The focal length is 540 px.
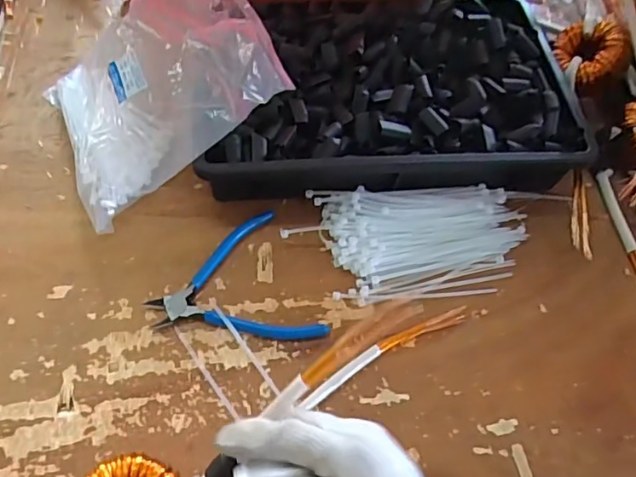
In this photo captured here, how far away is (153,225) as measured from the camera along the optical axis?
19.58 inches

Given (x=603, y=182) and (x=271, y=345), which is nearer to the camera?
(x=271, y=345)

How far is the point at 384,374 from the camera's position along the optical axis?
1.455 ft

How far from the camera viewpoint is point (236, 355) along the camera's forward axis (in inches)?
17.27

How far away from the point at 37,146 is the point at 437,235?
409mm

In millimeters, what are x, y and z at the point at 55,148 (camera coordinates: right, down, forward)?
(-267, -92, 537)

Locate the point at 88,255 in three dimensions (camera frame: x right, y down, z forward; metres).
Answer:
(-0.208, 0.015, 0.475)

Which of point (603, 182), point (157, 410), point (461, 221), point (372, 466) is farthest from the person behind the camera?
point (603, 182)

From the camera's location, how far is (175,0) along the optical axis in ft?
1.706

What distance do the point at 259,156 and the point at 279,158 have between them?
0.018m

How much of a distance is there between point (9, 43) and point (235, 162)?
1.164ft

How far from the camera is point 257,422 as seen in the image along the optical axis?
32.2cm

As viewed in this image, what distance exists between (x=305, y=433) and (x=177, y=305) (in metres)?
0.182

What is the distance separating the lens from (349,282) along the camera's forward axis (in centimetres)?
48.5

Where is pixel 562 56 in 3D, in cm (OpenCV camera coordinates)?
(26.0, -19.4, 60.3)

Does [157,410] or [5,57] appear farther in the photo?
[5,57]

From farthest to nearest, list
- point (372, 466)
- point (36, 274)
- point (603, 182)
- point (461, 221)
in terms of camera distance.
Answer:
point (603, 182), point (461, 221), point (36, 274), point (372, 466)

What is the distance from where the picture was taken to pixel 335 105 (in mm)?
539

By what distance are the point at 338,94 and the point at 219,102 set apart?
138mm

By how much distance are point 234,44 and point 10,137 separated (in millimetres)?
273

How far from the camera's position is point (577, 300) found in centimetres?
49.8

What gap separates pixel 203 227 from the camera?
1.646 feet
